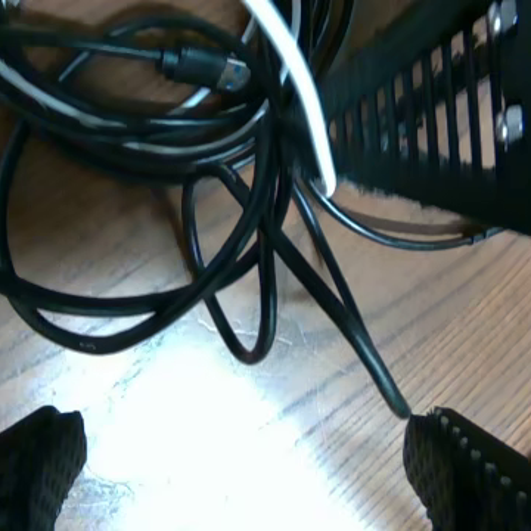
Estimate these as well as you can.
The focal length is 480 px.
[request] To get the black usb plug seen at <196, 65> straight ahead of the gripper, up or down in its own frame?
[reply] up
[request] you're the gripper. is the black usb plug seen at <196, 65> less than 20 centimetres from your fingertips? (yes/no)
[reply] yes
